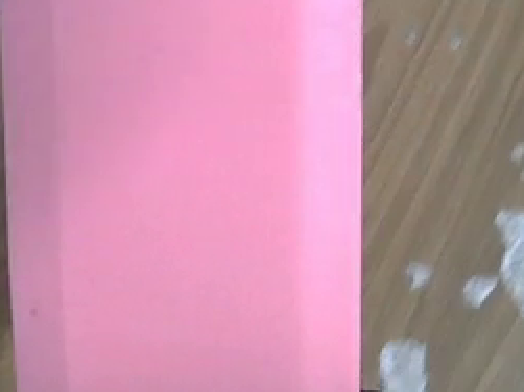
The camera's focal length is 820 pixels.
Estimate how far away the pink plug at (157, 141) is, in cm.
6.9
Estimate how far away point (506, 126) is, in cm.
26.3
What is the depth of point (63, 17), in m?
0.066
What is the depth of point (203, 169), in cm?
6.7
